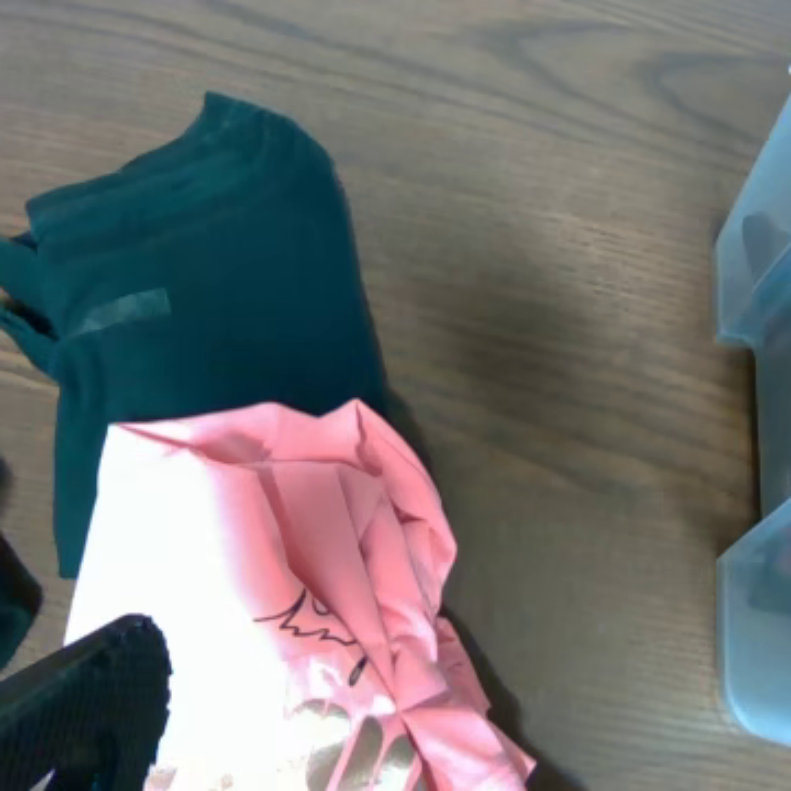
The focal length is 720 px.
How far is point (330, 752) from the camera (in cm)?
21.5
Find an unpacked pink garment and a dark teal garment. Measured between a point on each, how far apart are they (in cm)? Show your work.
Unpacked pink garment: at (271, 539), depth ≈ 21.3 cm
Dark teal garment: at (187, 310), depth ≈ 27.7 cm
Difference in the image plane ≈ 9.2 cm
Depth difference = 27.7 − 21.3 = 6.4 cm
Total distance = √(difference in the image plane² + depth difference²) = √(9.2² + 6.4²) = 11.2 cm
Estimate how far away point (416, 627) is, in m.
0.23
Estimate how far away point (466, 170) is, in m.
0.36
